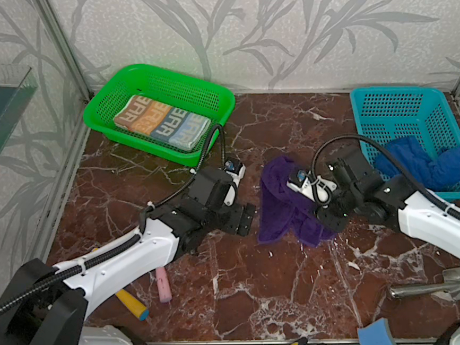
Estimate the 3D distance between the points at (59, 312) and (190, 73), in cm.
88.4
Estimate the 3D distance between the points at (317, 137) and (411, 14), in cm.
42.7
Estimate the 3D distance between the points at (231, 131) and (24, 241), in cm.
59.4
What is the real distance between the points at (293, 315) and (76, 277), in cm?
51.6
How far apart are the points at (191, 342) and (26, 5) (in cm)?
87.7
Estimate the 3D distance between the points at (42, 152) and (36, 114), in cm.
10.2
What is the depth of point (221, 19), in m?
1.085
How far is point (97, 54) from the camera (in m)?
1.166
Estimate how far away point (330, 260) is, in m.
0.897
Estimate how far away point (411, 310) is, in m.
0.829
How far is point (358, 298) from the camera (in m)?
0.847
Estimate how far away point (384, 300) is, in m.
0.840
